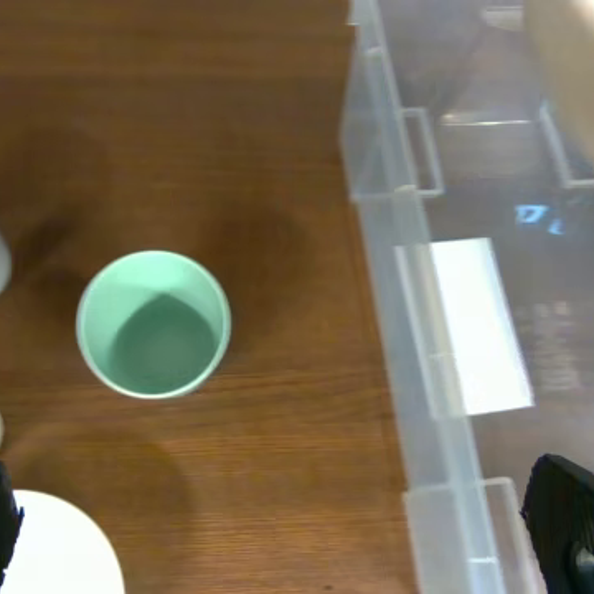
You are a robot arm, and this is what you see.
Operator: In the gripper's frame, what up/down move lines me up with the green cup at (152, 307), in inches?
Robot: 3.3 inches down.
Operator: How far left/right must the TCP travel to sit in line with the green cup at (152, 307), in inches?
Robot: 3.1 inches left.
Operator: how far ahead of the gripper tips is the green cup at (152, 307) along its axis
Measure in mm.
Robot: 234 millimeters forward.
